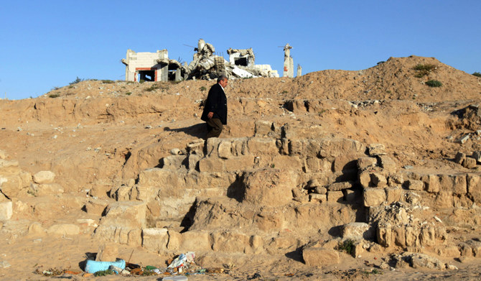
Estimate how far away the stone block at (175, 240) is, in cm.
616.8
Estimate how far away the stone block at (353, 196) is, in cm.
628.5
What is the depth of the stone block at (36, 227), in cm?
634.4
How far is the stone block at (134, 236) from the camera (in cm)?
630.1
